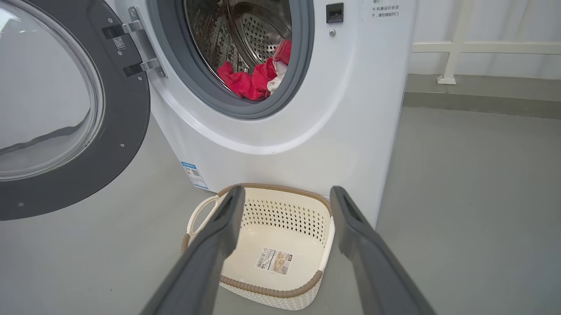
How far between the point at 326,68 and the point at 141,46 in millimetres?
374

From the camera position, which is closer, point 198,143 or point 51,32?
point 51,32

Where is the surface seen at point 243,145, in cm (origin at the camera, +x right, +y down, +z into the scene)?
(-7.7, -3.0, 48.8)

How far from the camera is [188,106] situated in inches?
19.58

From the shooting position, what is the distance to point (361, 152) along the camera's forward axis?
13.54 inches

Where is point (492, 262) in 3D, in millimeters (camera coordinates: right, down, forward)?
(412, 197, 394)

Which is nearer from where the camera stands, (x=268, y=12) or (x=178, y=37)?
(x=178, y=37)

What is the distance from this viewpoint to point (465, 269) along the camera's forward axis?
0.395m

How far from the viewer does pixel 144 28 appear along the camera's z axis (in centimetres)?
41.1

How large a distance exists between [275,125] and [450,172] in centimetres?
52.6

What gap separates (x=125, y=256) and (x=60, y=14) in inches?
21.40

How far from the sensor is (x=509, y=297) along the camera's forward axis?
345 mm

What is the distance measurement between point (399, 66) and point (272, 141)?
259 millimetres

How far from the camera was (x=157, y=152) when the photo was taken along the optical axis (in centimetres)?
97.5

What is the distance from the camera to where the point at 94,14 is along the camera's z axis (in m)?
0.350

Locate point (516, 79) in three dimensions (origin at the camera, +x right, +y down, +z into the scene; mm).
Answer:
(950, -320, 804)

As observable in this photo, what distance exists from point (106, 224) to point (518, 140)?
131.7 centimetres

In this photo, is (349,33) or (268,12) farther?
(268,12)

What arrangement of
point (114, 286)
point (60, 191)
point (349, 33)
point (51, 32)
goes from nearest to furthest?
point (349, 33)
point (51, 32)
point (60, 191)
point (114, 286)

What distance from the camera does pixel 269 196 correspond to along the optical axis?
50.3cm

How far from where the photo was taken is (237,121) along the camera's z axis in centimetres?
46.1

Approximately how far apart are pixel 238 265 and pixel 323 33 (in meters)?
0.478

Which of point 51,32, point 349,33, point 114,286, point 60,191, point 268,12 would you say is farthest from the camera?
point 268,12
